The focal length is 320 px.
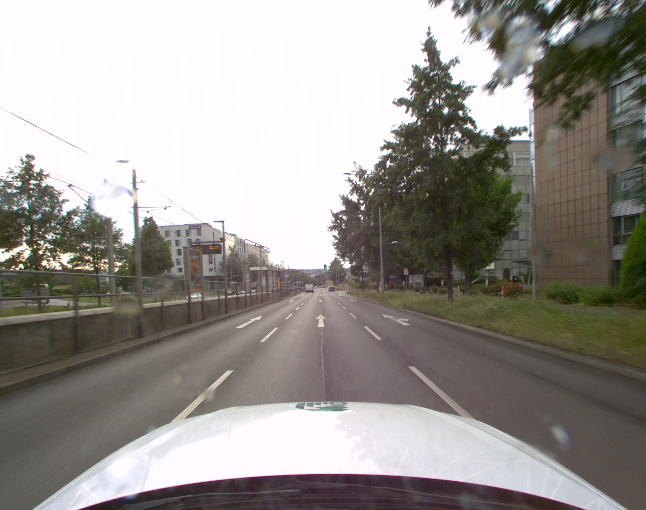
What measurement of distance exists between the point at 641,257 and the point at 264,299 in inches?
951

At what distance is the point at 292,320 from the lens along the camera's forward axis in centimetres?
1387

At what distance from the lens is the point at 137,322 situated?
884 cm

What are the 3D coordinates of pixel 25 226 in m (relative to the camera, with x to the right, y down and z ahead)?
(-27.84, -2.58, 29.32)

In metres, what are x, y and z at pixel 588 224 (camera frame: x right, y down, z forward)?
(23.66, -2.60, 28.96)

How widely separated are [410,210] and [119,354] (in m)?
13.2

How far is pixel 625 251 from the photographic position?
47.1ft

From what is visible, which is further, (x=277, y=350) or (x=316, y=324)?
(x=316, y=324)

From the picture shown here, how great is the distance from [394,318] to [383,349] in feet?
23.1

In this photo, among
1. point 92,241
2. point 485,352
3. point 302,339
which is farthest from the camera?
point 92,241

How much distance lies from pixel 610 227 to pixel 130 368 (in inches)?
1409

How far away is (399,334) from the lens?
9561 mm

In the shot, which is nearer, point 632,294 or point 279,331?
point 279,331

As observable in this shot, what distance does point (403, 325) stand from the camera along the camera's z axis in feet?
37.8

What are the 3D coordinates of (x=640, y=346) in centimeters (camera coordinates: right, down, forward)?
(555, 160, 553)

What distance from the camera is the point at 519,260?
52.2m

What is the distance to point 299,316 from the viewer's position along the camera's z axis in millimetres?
15855

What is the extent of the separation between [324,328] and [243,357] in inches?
187

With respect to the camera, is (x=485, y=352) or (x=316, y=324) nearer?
(x=485, y=352)

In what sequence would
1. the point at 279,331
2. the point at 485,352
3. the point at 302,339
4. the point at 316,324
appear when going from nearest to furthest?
the point at 485,352 < the point at 302,339 < the point at 279,331 < the point at 316,324

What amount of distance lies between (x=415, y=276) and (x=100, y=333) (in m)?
48.7

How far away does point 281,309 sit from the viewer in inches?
824

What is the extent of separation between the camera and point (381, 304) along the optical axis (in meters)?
24.8
